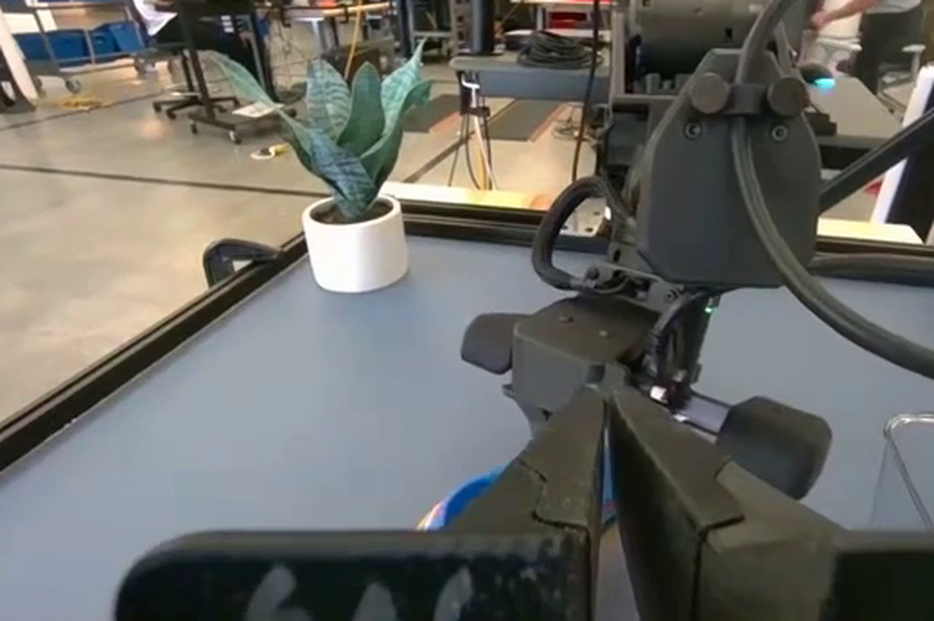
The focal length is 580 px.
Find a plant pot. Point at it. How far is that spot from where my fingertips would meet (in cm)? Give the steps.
Where the fingertips would meet: pixel (606, 411), depth ≈ 11.0 cm
Plant pot: pixel (358, 250), depth ≈ 58.8 cm
Ahead = object depth - fingertip depth = 58.8 - 11.0 = 47.8 cm
Right of the fingertips ≈ -20.6 cm
Down from the fingertips ≈ -7.9 cm
Straight-line distance = √(ahead² + right² + down²) = √(47.8² + (-20.6)² + (-7.9)²) = 52.6 cm
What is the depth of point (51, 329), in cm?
218.5
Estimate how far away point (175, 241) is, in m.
2.855
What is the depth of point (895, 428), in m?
0.285
